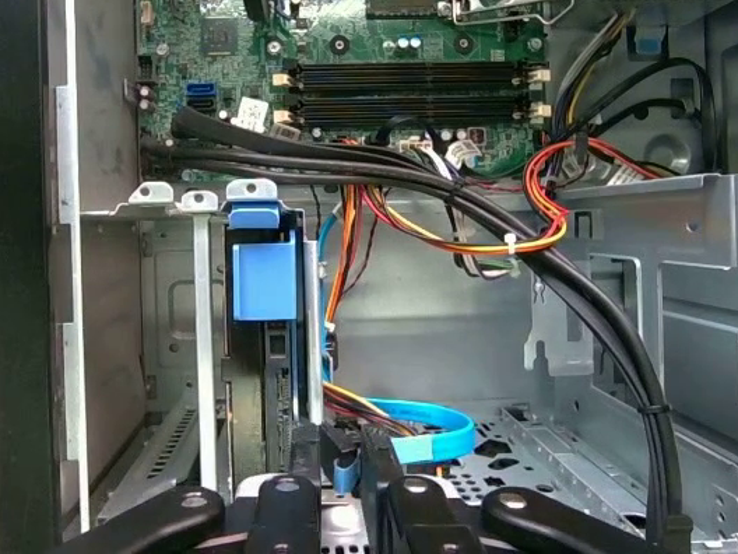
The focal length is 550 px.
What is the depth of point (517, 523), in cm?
10.2
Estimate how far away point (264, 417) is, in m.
0.192
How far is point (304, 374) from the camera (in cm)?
19.7
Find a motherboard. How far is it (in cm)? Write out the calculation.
Position in the image: (297, 18)
Endpoints: (137, 28), (544, 28)
Span in the image = 544 - 137 = 407 px
True span ≈ 24.3 cm
Depth = focal length × true span / span in the image = 550 × 24.3 / 407 = 32.8 cm
